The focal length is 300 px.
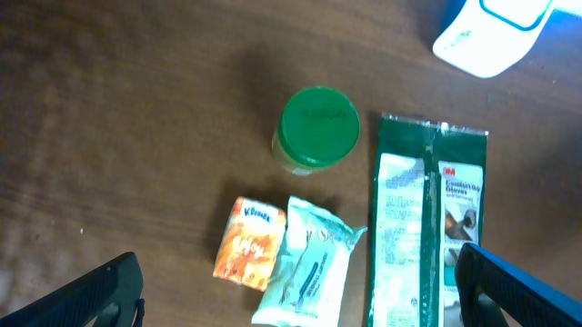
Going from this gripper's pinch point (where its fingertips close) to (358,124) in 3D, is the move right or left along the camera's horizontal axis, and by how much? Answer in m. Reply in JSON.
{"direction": "right", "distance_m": 0.057}

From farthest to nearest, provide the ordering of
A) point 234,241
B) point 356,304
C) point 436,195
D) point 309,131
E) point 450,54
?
point 450,54 > point 436,195 > point 356,304 > point 234,241 > point 309,131

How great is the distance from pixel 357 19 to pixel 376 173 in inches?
7.64

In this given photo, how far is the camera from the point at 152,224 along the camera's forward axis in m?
0.289

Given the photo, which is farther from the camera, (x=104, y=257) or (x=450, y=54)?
(x=450, y=54)

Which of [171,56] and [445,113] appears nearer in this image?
[171,56]

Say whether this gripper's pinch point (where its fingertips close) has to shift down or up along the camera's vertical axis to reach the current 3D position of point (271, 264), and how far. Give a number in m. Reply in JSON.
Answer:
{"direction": "down", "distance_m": 0.061}

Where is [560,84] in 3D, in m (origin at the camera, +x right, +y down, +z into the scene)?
(0.367, -0.108, 0.399)

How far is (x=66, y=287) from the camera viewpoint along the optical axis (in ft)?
0.227

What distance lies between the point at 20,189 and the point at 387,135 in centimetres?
37.7

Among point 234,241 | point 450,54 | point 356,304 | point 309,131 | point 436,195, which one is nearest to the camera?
point 309,131

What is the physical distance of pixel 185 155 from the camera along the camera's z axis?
0.999 ft

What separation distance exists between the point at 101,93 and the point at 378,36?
1.058ft

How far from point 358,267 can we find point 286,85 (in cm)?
21.5

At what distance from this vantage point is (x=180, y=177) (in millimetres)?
300

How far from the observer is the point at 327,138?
242mm

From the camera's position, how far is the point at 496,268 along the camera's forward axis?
7.1cm

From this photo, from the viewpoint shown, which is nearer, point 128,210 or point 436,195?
point 128,210

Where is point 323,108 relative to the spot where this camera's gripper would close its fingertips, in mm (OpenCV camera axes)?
(27, -80, 150)

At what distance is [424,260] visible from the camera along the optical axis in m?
0.314

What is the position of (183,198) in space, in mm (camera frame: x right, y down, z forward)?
(-109, 35, 298)

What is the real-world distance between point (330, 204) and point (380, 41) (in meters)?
0.213

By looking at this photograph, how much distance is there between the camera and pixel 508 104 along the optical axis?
0.380m

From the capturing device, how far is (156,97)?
12.21 inches

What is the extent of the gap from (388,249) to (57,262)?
1.057 feet

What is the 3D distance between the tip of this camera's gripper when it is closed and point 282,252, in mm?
200

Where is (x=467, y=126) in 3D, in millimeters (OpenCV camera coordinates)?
(219, -46, 364)
